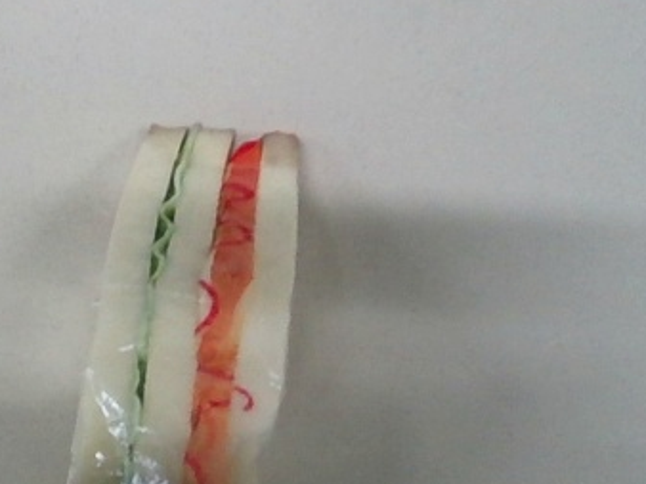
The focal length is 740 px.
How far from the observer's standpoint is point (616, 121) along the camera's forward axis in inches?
9.39

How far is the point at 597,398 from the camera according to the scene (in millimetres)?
259

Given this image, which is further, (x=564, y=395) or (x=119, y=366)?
(x=564, y=395)

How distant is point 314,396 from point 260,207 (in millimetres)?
79

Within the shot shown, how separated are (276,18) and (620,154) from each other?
0.373 ft

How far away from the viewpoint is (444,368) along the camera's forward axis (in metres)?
0.250

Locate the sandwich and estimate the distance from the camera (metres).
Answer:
(186,366), 0.166 metres

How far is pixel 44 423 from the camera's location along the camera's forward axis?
0.239m

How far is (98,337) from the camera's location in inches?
6.62

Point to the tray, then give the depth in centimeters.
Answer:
(538, 136), 23.7 centimeters

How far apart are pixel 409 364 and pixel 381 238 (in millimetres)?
44

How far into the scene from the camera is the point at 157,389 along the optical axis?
16.1cm

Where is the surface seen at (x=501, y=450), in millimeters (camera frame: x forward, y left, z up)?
(260, -60, -71)

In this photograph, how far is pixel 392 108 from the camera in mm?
230

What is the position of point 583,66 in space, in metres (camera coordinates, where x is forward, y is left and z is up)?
(0.233, -0.077, 0.053)

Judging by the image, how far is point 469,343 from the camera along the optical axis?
0.818ft

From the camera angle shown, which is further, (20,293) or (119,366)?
(20,293)

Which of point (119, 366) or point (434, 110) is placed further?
point (434, 110)

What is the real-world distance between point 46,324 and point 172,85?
87 millimetres
